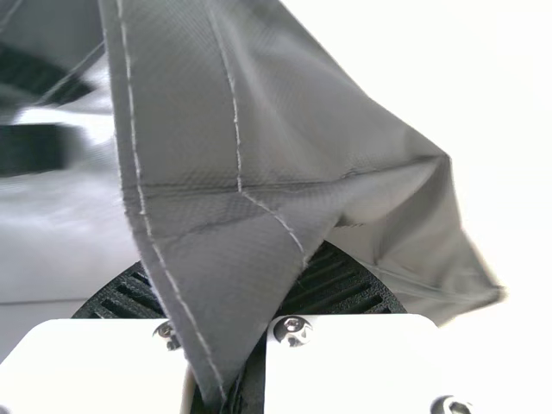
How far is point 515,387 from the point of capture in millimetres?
379
